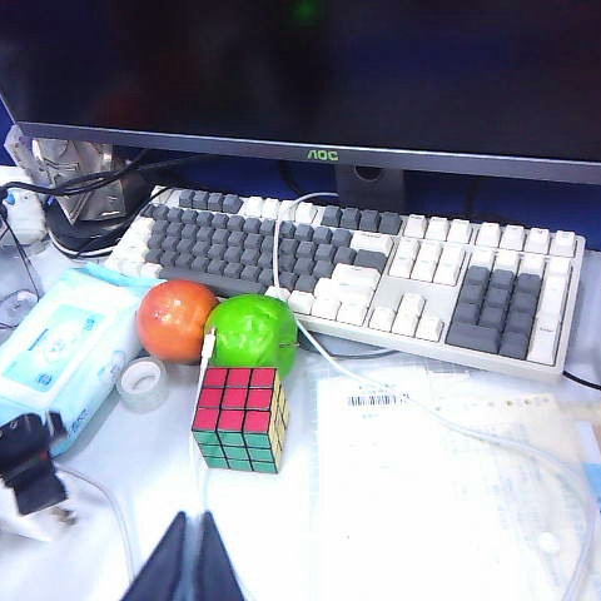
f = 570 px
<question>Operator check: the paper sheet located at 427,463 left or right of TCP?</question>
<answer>right</answer>
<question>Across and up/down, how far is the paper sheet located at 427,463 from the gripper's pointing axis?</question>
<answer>right by 13.4 cm; down by 23.3 cm</answer>
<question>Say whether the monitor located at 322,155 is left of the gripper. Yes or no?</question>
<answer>no</answer>
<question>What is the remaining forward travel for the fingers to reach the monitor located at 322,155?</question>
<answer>~35.5 cm</answer>
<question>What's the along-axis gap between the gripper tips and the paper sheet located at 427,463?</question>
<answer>~22.8 cm</answer>
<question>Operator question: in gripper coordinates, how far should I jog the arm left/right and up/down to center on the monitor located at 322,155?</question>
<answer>right by 5.8 cm; down by 4.9 cm</answer>
